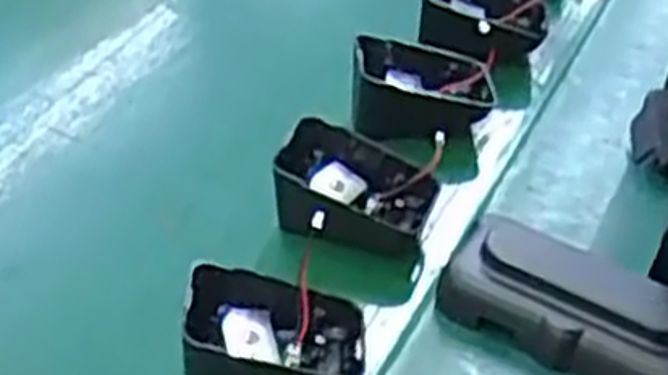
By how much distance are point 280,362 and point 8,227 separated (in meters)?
0.155

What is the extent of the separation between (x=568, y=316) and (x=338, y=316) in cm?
8.6

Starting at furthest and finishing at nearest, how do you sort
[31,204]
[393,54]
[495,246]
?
1. [393,54]
2. [31,204]
3. [495,246]

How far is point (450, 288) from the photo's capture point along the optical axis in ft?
1.486

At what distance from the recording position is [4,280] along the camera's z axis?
1.629ft

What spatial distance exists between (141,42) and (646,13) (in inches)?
11.11

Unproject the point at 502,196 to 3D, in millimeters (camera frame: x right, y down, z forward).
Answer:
(75, 4, 506)

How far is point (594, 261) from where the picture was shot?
446 millimetres

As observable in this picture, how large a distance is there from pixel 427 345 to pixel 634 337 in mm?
79

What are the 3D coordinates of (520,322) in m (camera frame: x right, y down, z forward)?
(0.071, 0.052, 0.435)

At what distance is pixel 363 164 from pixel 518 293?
107 mm

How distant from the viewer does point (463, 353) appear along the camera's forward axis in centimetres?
44.1

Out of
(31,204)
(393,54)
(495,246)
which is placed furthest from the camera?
(393,54)

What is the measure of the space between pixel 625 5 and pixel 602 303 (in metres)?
0.274

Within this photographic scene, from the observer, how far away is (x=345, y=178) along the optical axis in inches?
19.66

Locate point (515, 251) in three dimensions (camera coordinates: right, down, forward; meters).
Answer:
(0.070, 0.025, 0.442)

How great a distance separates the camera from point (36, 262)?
50.1 cm

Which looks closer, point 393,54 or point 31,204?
point 31,204

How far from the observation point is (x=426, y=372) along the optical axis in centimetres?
43.1

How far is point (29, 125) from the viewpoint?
22.12 inches

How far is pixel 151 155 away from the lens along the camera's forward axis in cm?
54.8

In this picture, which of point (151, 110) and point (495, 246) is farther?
point (151, 110)
